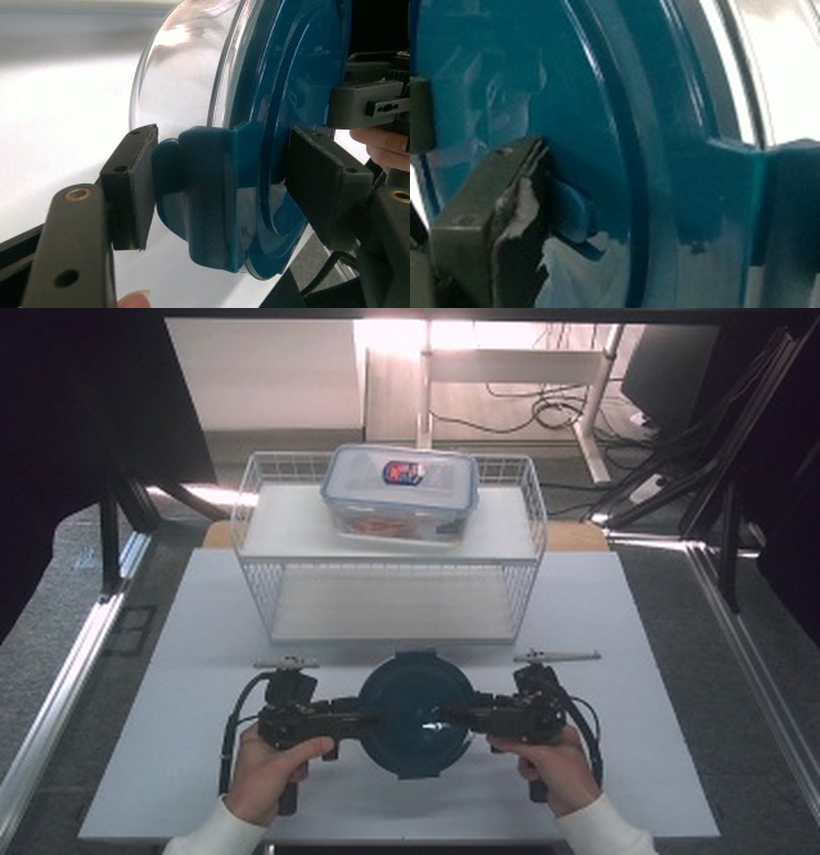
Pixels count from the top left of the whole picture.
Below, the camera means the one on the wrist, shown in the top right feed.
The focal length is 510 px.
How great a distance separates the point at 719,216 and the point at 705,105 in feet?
0.048

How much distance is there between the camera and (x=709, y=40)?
0.222 feet

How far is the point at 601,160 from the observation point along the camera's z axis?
0.083 meters

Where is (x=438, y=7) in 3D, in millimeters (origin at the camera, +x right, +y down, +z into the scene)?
(-48, -40, 141)

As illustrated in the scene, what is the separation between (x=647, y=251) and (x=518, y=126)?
0.044 meters

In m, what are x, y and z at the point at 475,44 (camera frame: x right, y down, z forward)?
(-0.033, -0.026, 0.121)

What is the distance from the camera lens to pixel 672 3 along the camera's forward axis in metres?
0.067

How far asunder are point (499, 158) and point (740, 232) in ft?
0.138

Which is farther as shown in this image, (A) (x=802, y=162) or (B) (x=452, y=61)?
(B) (x=452, y=61)

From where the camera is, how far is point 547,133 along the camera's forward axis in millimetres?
96

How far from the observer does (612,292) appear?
0.284 feet

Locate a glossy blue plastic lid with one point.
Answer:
[589,112]

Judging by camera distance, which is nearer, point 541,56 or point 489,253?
point 489,253

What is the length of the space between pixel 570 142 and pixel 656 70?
2.5 centimetres

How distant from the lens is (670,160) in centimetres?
7.1

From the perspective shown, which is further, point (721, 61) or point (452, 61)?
point (452, 61)

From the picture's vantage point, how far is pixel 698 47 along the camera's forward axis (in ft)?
0.218

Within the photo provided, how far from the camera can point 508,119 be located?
0.113m
